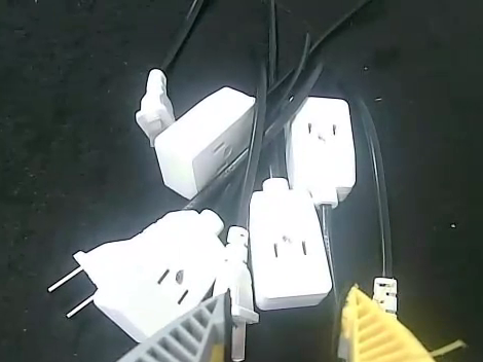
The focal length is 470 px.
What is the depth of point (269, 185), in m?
0.211
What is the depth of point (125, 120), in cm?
24.0
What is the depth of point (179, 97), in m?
0.252
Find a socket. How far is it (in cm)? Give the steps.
Position in the image: (286, 242)
Edges: (282, 178), (295, 307)
Apparent size = √((295 − 282)² + (307 − 178)²) = 130 px
True size ≈ 5.9 cm
Distance = focal length × true size / apparent size = 470 × 5.9 / 130 = 21.3 cm
